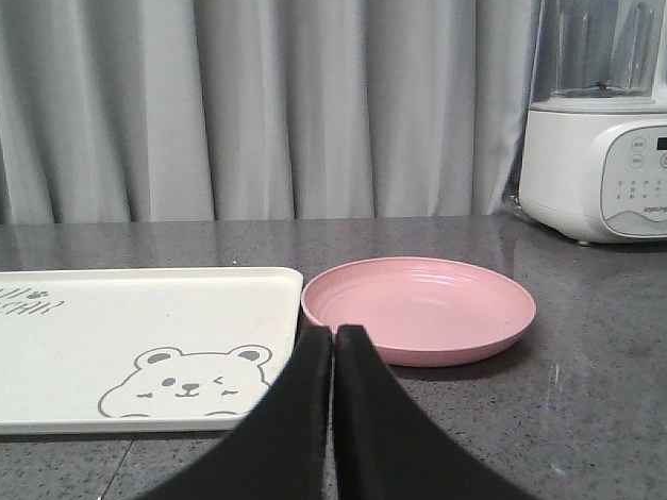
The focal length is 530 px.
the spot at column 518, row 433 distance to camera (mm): 330
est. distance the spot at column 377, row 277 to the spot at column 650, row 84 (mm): 439
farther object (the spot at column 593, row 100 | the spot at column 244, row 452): spot at column 593, row 100
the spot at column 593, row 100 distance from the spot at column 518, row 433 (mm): 488
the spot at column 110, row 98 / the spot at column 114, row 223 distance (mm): 194
